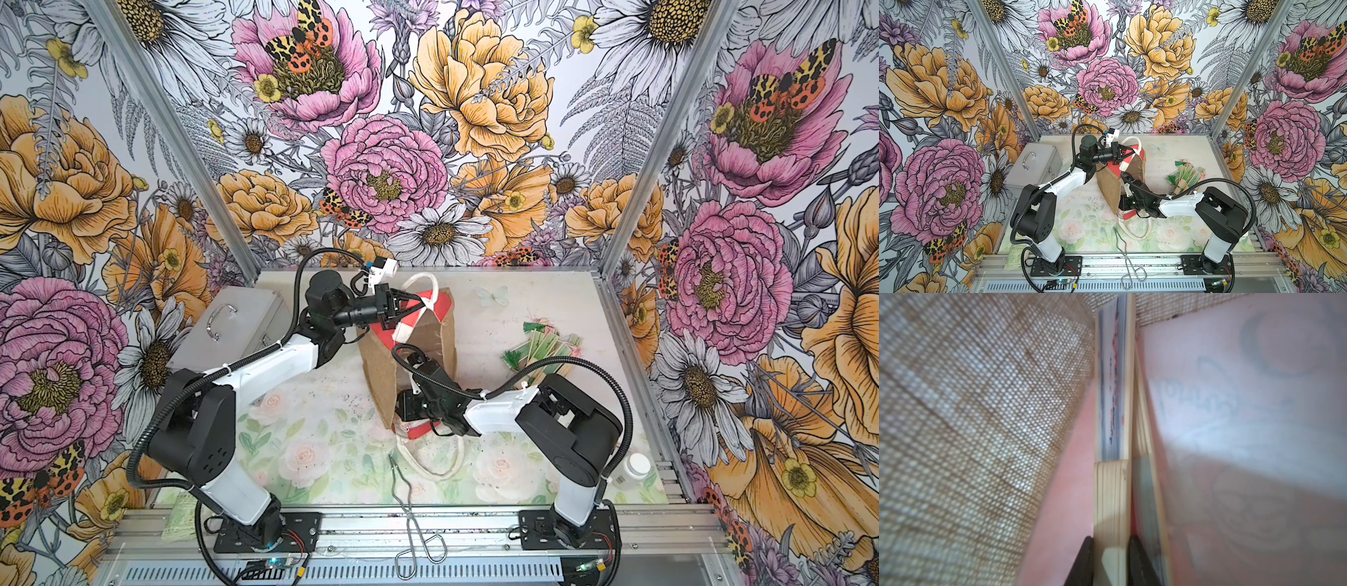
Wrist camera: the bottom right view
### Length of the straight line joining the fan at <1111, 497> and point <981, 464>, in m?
0.077

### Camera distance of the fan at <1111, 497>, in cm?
10.0

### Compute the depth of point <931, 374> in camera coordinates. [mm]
73

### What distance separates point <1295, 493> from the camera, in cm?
7.2

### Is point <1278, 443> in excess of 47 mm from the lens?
Yep

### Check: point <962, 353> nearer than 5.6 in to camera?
Yep

